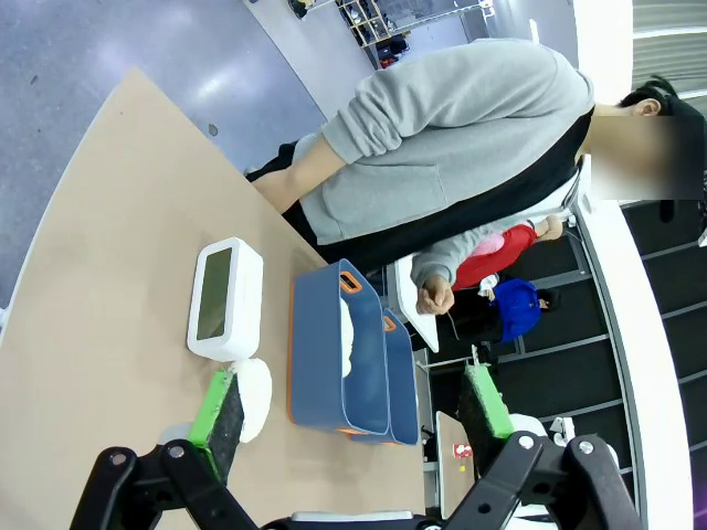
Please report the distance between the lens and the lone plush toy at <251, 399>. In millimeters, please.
446 mm
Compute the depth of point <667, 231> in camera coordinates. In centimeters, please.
398.1 cm
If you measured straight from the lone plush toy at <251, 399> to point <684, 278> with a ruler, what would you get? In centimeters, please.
524.1 cm
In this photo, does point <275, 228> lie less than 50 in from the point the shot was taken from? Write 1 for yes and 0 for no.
1
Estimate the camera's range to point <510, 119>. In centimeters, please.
62.7 cm
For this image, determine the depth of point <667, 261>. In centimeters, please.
387.1 cm
